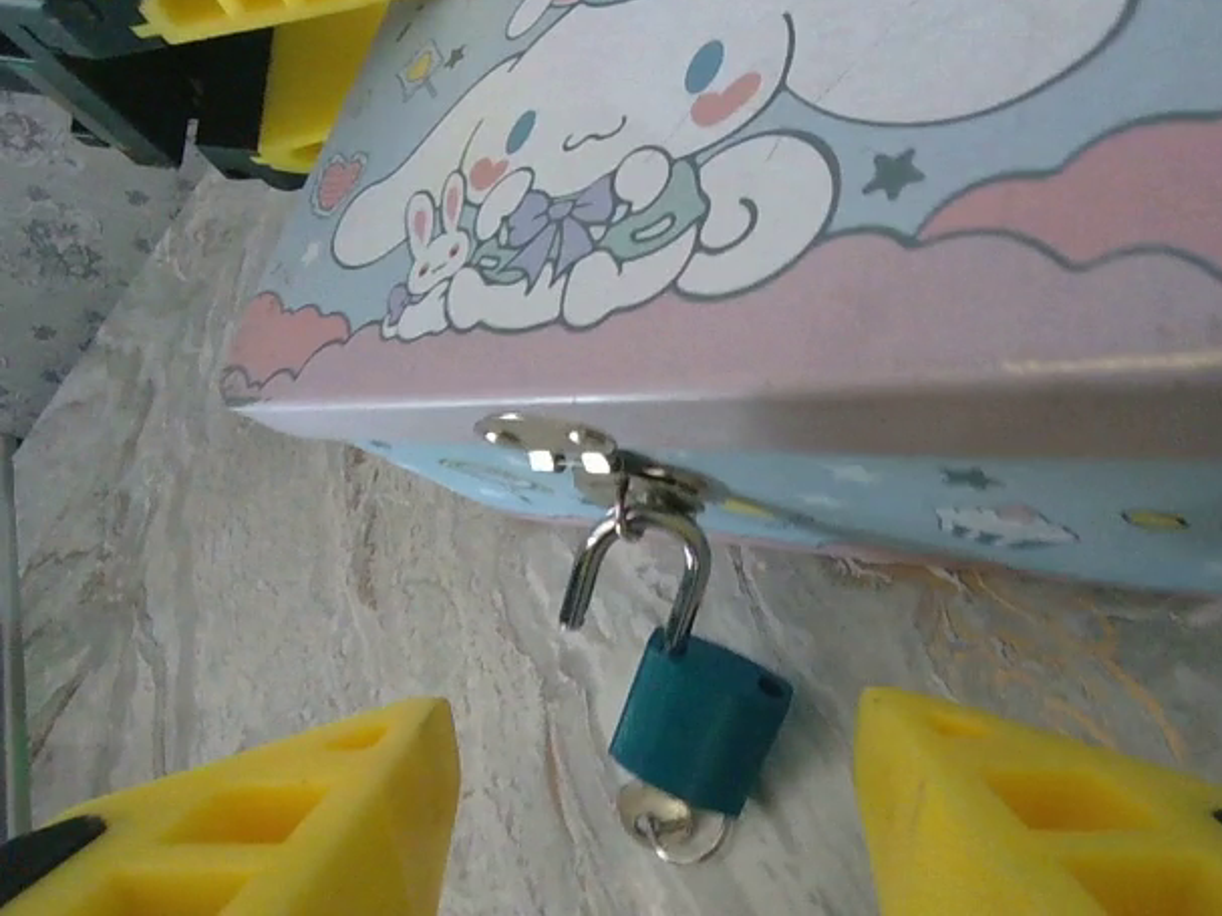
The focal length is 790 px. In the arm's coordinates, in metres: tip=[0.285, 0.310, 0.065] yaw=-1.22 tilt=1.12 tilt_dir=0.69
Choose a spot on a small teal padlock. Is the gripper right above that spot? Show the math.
Small teal padlock: at (705, 713)
Spot straight below the gripper: (830, 782)
Gap right in the picture: about -0.009 m
Gap up in the picture: about 0.008 m
Picture right, in the arm's axes = (cos(yaw), sin(yaw)) = (cos(-1.22), sin(-1.22)) = (0.344, -0.939)
Picture up, in the arm's axes = (-sin(yaw), cos(yaw)) = (0.939, 0.344)
Move = gap right * picture right + gap up * picture up = -0.009 * (0.344, -0.939) + 0.008 * (0.939, 0.344) = (0.004, 0.011) m
Goal = tip + move = (0.285, 0.310) + (0.004, 0.011) = (0.289, 0.321) m
Length of the move = sqrt(0.004^2 + 0.011^2) = 0.012 m
Lined up (within 0.02 m)? 0.012 < 0.02, so yes
